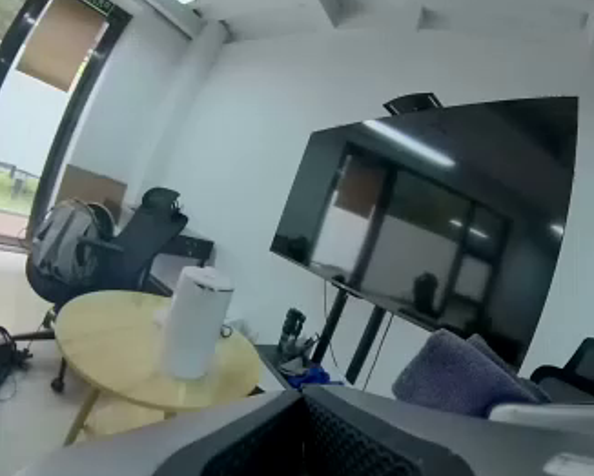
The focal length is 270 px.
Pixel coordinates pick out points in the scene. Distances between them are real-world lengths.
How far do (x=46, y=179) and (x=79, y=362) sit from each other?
259.8 centimetres

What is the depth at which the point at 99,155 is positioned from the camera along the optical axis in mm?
2189

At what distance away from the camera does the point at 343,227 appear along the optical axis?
107.0 cm

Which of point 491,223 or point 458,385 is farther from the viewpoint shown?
point 491,223

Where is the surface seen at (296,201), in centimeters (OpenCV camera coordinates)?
(-0.4, -18.5, 138.2)

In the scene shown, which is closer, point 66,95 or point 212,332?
point 212,332

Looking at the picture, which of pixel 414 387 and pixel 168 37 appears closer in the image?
pixel 414 387

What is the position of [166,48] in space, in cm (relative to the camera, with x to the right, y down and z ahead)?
(-132.3, -193.9, 232.4)

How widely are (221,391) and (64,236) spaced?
1.06 metres

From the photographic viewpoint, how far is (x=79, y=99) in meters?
2.01

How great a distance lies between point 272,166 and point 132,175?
159.3 centimetres

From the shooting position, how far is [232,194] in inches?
76.62

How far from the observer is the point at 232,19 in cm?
223.3

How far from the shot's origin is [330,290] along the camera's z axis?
1466 mm

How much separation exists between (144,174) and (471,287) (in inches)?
102.23

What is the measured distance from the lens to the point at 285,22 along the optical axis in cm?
202.7

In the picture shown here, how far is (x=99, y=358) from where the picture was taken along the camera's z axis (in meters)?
0.49

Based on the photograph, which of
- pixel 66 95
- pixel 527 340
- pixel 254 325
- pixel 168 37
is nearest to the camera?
pixel 527 340

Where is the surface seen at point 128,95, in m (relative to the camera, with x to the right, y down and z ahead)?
(-1.613, -1.370, 2.224)

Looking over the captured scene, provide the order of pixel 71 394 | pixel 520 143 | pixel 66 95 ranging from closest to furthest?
1. pixel 520 143
2. pixel 71 394
3. pixel 66 95

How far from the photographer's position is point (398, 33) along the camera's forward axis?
1.51 meters

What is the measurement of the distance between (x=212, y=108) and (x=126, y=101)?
0.89m

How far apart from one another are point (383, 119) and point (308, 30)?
1.53 m
